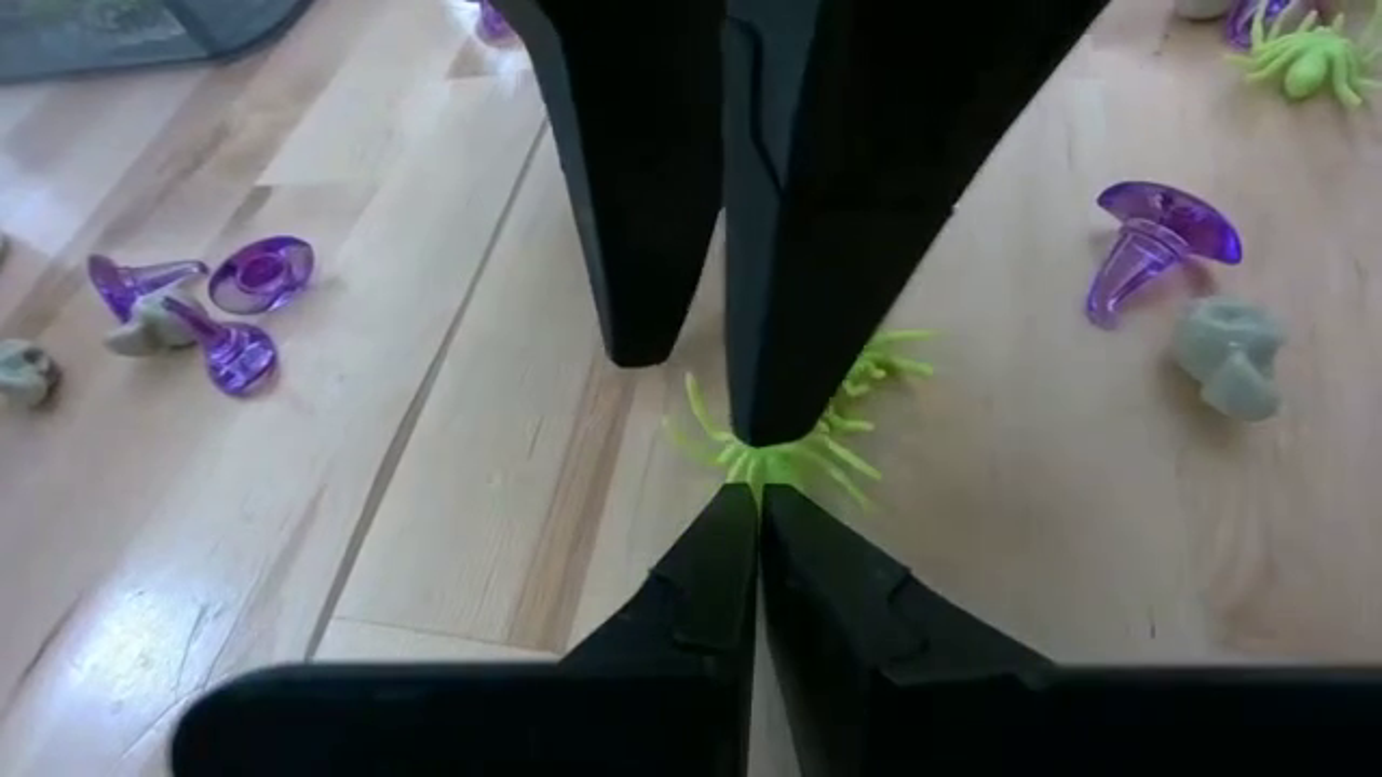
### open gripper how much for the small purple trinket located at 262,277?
1.5 cm wide.

